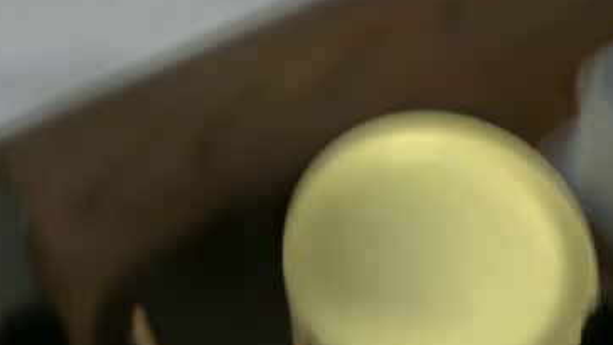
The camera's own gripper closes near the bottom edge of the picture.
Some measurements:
How far away is the yellow plate at pixel (440, 260) from the hand's fingertips?
Answer:
263 mm
